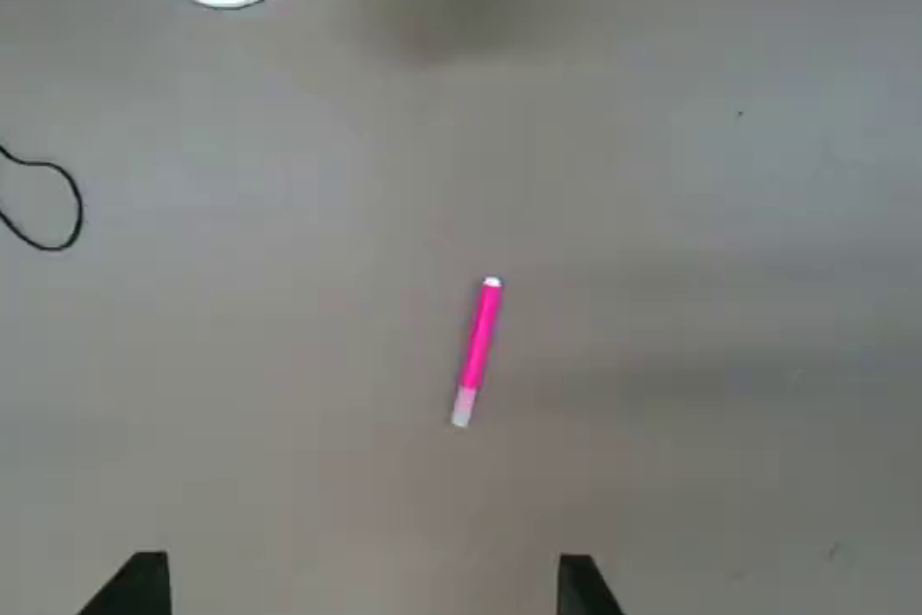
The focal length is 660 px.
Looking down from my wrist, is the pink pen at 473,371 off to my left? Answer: No
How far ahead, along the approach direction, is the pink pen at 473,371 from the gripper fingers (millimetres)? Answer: 412 millimeters
